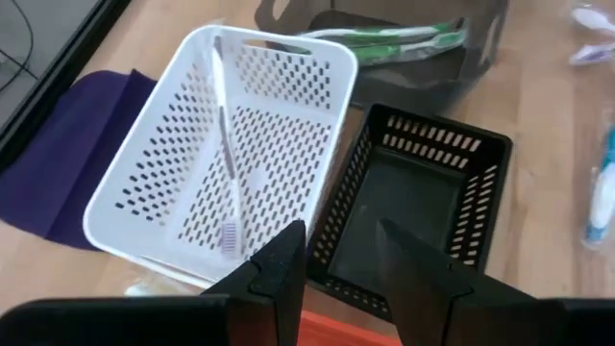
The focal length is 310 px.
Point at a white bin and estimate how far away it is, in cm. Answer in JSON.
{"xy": [287, 71], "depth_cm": 27.7}
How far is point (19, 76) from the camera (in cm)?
158.3
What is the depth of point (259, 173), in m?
0.294
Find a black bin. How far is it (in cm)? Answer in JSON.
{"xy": [413, 192], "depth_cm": 27.4}
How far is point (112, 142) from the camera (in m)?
0.319
